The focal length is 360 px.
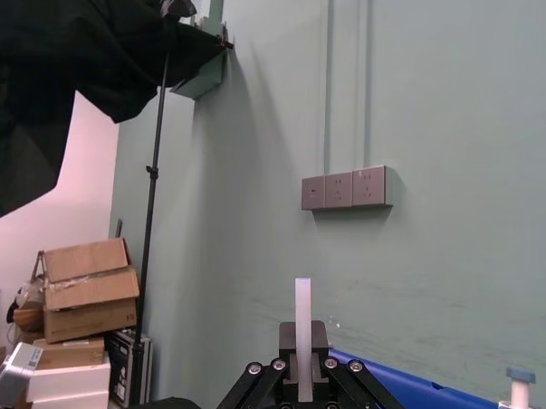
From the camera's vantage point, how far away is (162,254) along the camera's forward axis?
5.733ft

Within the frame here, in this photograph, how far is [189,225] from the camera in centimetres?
155.3

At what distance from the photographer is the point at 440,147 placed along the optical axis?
2.379 feet

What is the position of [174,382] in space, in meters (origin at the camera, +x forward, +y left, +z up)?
(1.519, 0.421, -0.761)

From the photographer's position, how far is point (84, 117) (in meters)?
2.416

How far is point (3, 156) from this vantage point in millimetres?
1119

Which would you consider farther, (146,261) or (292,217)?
(146,261)

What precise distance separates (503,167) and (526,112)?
101mm

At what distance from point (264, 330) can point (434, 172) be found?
0.685m

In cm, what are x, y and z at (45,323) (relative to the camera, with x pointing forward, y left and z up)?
(162.7, 103.5, -54.3)

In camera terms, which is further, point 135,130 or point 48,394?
point 135,130

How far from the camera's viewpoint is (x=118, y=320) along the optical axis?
1.762 meters

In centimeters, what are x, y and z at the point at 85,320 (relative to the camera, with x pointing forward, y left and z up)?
(168.4, 88.4, -54.9)

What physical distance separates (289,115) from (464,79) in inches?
20.82

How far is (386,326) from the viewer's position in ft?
2.548

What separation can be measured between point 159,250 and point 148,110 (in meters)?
0.865

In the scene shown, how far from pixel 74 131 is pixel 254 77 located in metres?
1.668

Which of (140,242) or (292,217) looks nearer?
(292,217)

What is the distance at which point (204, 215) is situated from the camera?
1461mm

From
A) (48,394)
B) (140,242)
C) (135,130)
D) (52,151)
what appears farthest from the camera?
(135,130)

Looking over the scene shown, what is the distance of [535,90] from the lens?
604mm

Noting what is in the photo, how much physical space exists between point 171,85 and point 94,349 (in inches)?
47.24

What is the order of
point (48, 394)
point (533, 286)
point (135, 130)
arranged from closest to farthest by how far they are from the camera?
point (533, 286), point (48, 394), point (135, 130)
